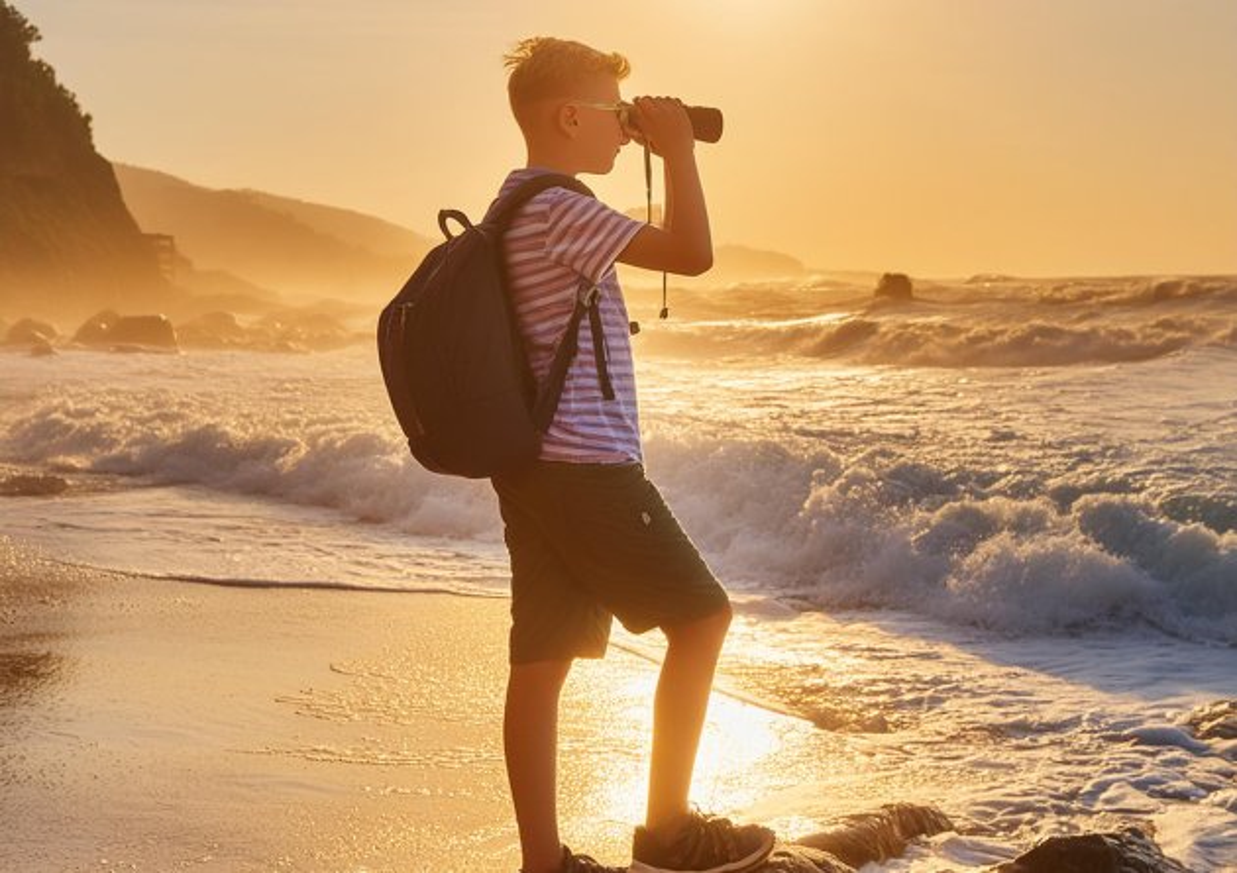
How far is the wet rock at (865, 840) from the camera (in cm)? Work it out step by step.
Edge pixels: (812, 848), (941, 811)
Actual span ≈ 33.7 cm
Span in pixels = √((941 - 812)² + (848 - 811)²) = 134 px
Focal length ≈ 1680 px
Distance = focal length · actual span / span in pixels = 1680 · 33.7 / 134 = 422.5 cm
